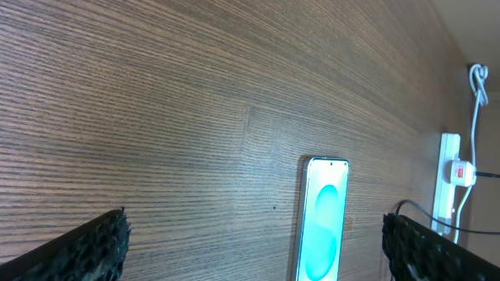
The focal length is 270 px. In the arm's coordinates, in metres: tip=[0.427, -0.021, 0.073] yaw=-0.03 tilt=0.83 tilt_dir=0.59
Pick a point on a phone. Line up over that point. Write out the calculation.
Phone: at (322, 221)
Where the gripper would land: (159, 184)
Gap right in the picture ≈ 0.159 m
Gap up in the picture ≈ -0.057 m
Picture right, in the arm's axes = (cos(yaw), sin(yaw)) = (cos(-0.03), sin(-0.03)) = (1.000, -0.030)
Picture up, in the arm's axes = (-sin(yaw), cos(yaw)) = (0.030, 1.000)
Move = gap right · picture right + gap up · picture up = 0.159 · (1.000, -0.030) + (-0.057) · (0.030, 1.000) = (0.157, -0.062) m
Target = tip + move = (0.427, -0.021) + (0.157, -0.062) = (0.584, -0.083) m
Distance to move = √(0.157² + (-0.062)²) = 0.169 m
Already lined up (within 0.02 m)? 0.169 ≥ 0.02, so no
